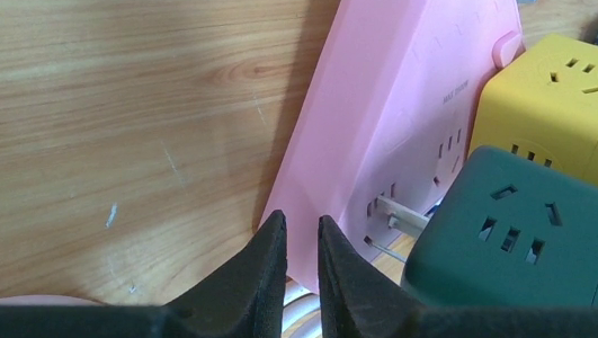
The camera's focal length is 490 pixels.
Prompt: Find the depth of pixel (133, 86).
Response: 13.4 centimetres

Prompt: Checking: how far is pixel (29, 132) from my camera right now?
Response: 11.9 centimetres

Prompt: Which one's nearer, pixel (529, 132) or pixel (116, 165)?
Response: pixel (116, 165)

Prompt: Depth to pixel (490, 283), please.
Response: 11.9 centimetres

